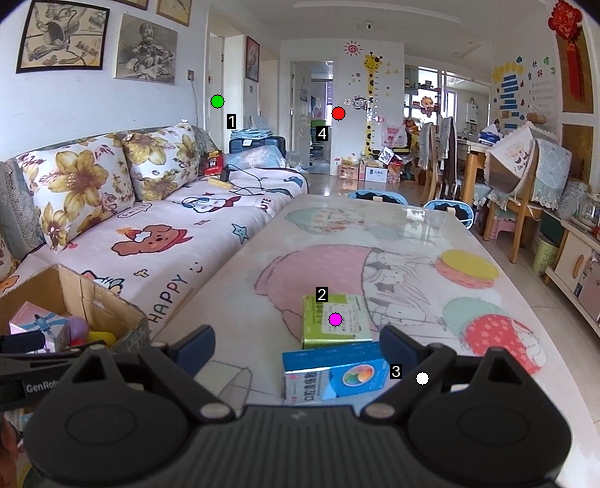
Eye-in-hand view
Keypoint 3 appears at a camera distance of 0.07 meters.
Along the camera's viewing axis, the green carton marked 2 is 0.27 meters out.
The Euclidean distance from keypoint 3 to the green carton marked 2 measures 0.20 meters.
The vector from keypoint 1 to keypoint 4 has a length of 1.82 meters.
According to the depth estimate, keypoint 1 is 2.35 meters from the camera.
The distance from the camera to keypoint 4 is 3.48 meters.
